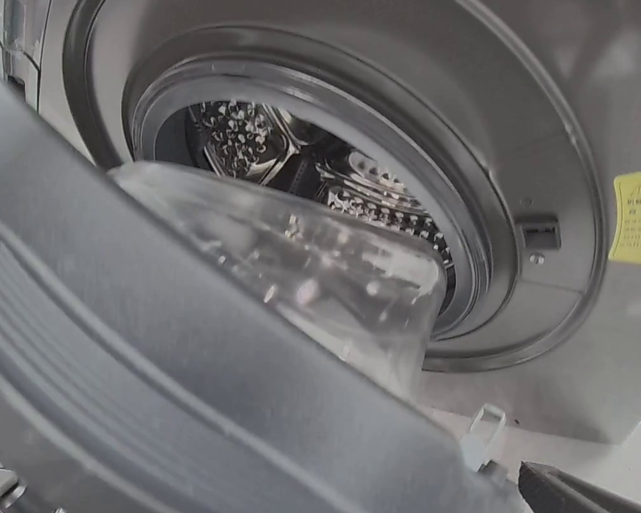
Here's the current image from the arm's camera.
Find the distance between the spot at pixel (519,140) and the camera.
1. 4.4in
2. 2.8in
1. 4.4in
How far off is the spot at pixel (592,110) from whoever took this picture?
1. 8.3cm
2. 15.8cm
1. 8.3cm
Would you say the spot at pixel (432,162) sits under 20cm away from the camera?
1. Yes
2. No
1. Yes
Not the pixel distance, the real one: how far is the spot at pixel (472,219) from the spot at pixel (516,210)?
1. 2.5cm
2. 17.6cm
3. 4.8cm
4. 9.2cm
1. 2.5cm
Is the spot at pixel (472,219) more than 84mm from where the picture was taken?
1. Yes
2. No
1. Yes
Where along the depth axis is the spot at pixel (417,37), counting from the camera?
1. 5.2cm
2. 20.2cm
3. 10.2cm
3. 10.2cm
